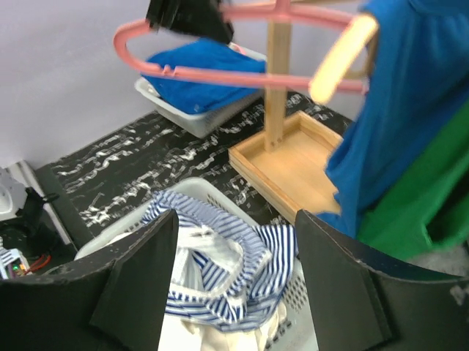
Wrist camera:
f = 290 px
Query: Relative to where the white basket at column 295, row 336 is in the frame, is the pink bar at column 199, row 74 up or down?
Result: up
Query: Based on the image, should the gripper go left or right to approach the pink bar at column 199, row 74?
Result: left
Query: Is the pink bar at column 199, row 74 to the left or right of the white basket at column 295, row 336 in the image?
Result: left
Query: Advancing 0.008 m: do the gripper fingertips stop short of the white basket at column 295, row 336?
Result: yes
